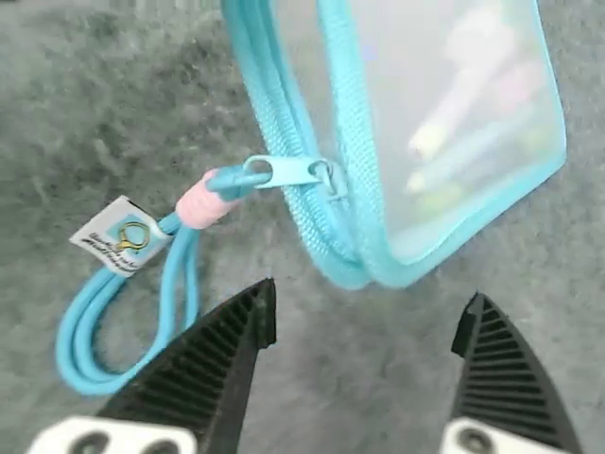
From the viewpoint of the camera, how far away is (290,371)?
202mm

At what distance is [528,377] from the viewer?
0.09 meters

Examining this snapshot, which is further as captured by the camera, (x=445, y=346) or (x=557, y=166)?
(x=557, y=166)

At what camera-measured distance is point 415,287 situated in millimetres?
226

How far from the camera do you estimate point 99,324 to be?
18.0cm

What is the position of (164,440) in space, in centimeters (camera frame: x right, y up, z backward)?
(-2.5, -3.7, -7.4)

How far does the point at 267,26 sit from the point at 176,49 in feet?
0.24

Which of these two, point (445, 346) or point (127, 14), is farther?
point (445, 346)

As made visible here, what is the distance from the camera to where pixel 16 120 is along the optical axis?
0.18m

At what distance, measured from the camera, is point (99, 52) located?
0.19 meters

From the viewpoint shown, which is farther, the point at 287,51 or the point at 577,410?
the point at 577,410

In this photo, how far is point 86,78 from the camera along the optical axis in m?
0.19

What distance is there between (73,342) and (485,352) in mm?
158

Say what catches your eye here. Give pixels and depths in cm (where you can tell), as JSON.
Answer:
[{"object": "pens", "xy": [454, 113]}, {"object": "small tag", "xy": [118, 237], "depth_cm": 17.5}]

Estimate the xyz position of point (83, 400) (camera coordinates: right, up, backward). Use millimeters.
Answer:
(-94, -71, -175)

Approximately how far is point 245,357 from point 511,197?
184 millimetres

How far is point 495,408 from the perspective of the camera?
83mm

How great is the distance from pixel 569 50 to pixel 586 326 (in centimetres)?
17.5
